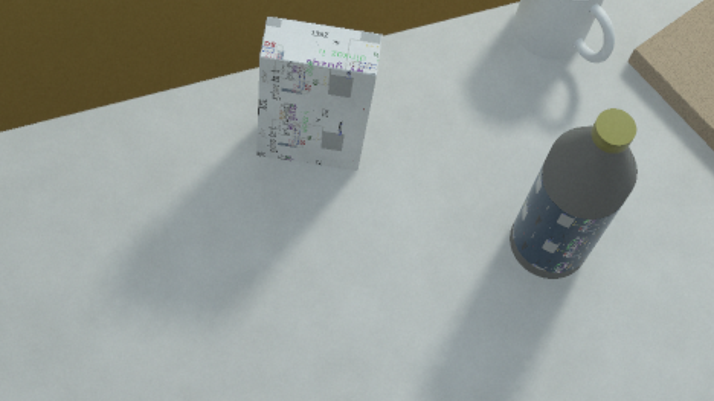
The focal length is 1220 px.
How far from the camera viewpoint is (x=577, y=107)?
111.8 cm

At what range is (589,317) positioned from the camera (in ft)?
3.383

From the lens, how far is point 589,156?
88.7 centimetres

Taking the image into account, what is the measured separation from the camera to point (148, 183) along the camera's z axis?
104.8 centimetres

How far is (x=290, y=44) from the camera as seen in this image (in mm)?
926

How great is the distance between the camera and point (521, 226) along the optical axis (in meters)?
1.013

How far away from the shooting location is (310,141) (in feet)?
3.381
